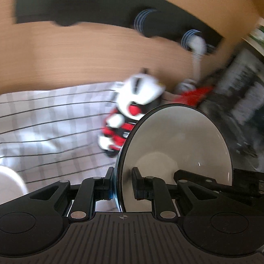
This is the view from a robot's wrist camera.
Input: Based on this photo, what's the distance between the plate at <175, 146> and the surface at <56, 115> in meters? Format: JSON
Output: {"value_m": 0.292}
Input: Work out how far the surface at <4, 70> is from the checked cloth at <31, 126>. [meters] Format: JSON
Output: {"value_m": 0.146}
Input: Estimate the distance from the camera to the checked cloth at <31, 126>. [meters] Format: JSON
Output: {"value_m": 0.292}
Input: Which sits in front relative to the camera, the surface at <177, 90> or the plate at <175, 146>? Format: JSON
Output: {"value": "plate at <175, 146>"}
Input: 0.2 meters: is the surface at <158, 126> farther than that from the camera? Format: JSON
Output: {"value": false}
